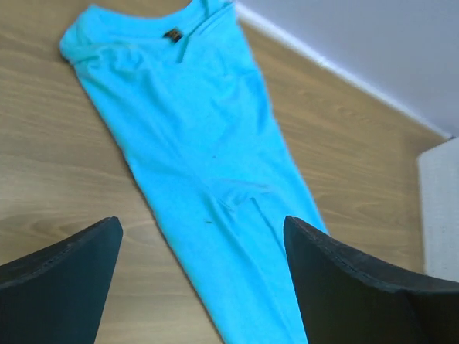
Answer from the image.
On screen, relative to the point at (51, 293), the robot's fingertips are higher.
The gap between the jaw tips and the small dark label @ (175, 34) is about 291 mm.
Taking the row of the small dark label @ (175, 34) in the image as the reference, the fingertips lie below it.
